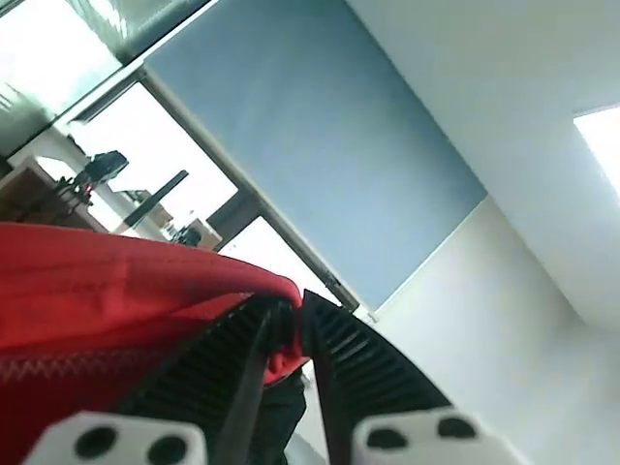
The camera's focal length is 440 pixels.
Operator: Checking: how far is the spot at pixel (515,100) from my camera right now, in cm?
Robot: 195.5 centimetres
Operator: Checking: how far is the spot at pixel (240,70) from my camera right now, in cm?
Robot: 210.2 centimetres
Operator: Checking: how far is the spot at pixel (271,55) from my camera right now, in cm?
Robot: 213.5 centimetres
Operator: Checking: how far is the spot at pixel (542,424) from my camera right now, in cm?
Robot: 266.2 centimetres
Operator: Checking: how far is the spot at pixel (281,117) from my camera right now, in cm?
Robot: 219.7 centimetres
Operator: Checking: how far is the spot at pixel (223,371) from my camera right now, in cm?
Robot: 9.4 centimetres
